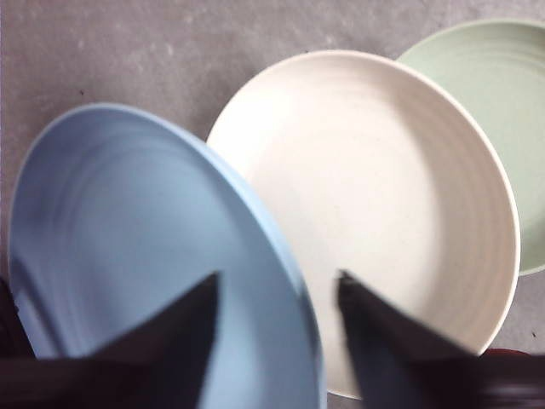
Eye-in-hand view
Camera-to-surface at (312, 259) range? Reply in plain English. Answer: The z-distance from the camera to the surface at (312, 259) is 25 centimeters.
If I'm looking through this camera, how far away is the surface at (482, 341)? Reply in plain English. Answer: The depth of the surface at (482, 341) is 18 centimeters.
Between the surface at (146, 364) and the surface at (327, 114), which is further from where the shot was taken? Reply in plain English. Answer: Seen from the camera, of the surface at (327, 114) and the surface at (146, 364) the further one is the surface at (327, 114).
